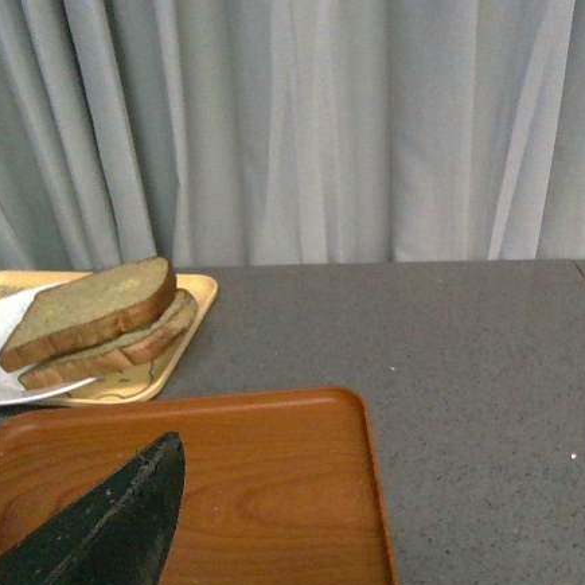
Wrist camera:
sideways move needed to align with the wooden tray at column 283, row 557?
left: 5.9 centimetres
Distance the end effector must still advance to come level with the wooden tray at column 283, row 557?
14.7 centimetres
Quick one: in the hand's frame, is the wooden tray at column 283, row 557 up or down from the tool line, and how far?
down: 22.9 centimetres
